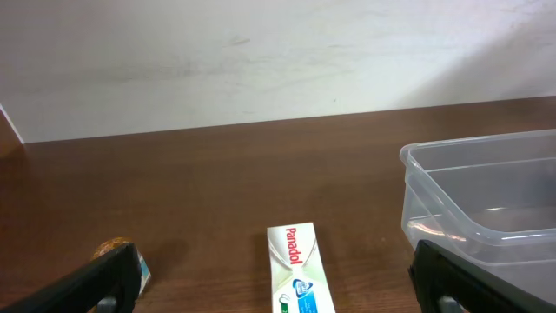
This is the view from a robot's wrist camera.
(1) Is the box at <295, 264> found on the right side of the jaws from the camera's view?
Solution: Yes
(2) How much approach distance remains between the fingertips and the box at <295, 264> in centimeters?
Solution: 12 centimeters ahead.
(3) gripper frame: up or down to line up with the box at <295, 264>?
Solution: Shift down.
